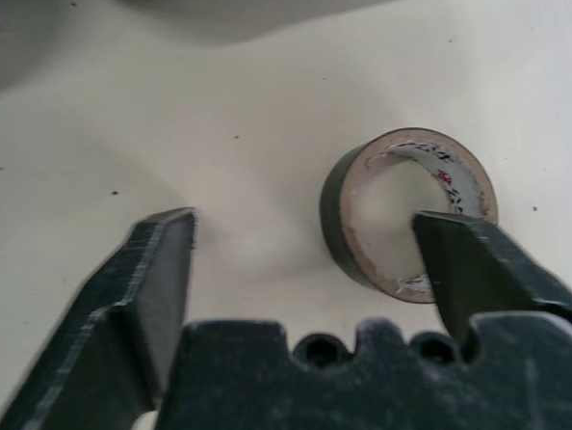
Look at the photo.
Quick check: how far is the spot at (11,242) from the spot at (272,251) in cm? Number only.

6.9

camera to the spot at (512,303) distance pls
(in cm) Number only.

6.7

Is the spot at (11,242) more distant from the camera than 6 cm?

Yes

i need the depth for the spot at (403,64)
(in cm) Number only.

12.8

So how far away from us is the spot at (13,42) in this picture in cm? Number only.

9.9

Quick one: depth of the spot at (236,154) in cm? Number only.

11.2

